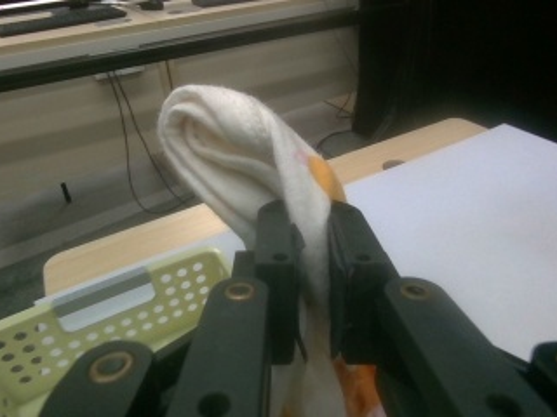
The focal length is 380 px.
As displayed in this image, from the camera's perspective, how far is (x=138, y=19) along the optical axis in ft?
4.13

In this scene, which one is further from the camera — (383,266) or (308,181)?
(308,181)

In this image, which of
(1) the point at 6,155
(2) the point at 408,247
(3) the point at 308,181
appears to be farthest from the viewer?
(1) the point at 6,155

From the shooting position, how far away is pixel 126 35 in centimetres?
116.5

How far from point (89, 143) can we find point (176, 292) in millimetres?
1176

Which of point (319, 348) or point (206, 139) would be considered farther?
point (206, 139)

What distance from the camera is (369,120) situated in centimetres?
176.5

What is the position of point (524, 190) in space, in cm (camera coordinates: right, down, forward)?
(35.1, -2.6, 54.3)

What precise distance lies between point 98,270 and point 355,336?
1.516 feet

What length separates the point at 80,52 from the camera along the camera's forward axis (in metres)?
1.07

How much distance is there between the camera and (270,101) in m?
1.69

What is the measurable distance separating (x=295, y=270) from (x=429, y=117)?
155.5 cm

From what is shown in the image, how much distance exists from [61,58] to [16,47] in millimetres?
147

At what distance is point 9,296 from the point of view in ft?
4.08

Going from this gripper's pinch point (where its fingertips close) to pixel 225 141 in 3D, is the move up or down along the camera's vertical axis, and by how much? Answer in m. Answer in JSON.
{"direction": "up", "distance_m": 0.029}

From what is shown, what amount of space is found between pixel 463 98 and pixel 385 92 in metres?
0.38

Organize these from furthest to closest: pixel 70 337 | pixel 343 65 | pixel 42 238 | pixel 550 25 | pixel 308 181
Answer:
1. pixel 343 65
2. pixel 42 238
3. pixel 550 25
4. pixel 70 337
5. pixel 308 181

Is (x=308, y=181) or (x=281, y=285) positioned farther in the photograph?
(x=308, y=181)

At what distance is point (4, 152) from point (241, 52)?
0.91 m

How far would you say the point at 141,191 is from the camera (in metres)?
1.69

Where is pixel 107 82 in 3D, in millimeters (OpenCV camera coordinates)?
(-578, -425, 1255)

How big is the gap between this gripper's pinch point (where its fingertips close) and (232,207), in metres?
0.03

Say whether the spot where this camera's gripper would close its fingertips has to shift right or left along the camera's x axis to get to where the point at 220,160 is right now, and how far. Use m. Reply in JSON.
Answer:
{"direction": "left", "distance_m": 0.026}

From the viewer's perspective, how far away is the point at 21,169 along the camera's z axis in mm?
1257

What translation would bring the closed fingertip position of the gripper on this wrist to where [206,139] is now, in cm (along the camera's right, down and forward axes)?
(-3.1, -3.1, 1.2)

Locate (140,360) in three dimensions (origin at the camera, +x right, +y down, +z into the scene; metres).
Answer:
(-0.022, 0.024, 0.059)

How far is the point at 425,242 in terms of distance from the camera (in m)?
0.46
